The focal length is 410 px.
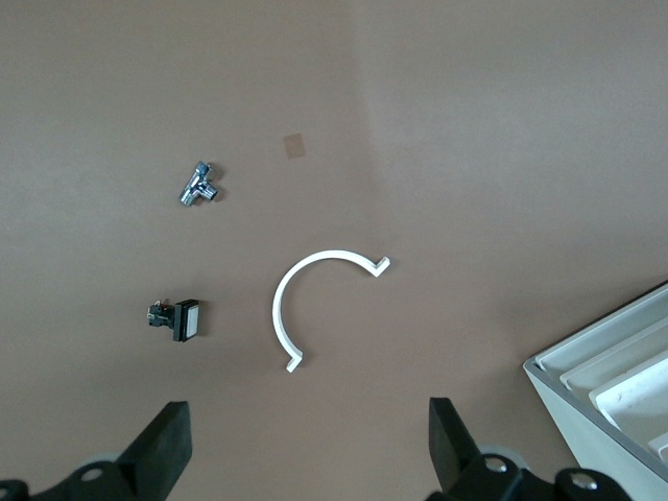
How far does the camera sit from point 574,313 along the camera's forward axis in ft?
1.812

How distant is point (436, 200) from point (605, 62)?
0.280m

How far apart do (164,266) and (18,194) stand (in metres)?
0.212

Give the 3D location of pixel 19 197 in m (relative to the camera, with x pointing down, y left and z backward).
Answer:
(-0.076, 0.420, -0.529)

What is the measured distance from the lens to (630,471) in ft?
1.219

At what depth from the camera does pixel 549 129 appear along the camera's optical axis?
527 millimetres

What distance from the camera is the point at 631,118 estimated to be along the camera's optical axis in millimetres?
526

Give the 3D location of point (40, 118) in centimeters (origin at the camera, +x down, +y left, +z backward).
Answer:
(-17.7, 38.4, -51.9)

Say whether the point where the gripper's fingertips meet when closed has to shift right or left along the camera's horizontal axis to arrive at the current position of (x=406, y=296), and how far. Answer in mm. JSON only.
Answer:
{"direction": "right", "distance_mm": 104}

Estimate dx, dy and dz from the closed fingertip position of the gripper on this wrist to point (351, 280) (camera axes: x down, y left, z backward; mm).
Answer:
(-28, -29, -380)

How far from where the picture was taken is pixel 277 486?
574mm

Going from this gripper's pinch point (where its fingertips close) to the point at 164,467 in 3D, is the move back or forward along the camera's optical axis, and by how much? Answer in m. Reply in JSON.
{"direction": "back", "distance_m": 0.036}

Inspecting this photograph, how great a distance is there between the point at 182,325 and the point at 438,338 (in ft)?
1.121

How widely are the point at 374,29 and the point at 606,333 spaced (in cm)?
50.2

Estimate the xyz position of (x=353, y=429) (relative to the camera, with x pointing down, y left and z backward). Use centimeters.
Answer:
(24.5, -2.3, -56.6)

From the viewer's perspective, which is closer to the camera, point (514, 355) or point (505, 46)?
point (505, 46)

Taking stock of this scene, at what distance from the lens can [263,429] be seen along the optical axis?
0.565 metres

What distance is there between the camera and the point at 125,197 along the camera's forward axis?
1.739 feet

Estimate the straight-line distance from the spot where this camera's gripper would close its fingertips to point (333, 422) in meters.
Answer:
0.436

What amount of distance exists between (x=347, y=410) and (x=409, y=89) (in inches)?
17.35

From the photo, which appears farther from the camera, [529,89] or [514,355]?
[514,355]

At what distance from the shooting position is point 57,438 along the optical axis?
22.16 inches

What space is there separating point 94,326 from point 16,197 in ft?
0.645

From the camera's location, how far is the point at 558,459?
1.883 feet
